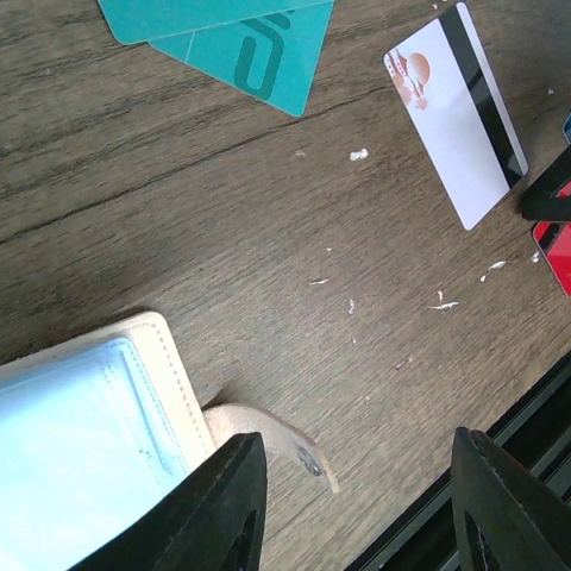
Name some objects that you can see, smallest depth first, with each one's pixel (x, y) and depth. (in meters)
teal card: [273, 58], 0.158 m
white card: [446, 85], 0.201 m

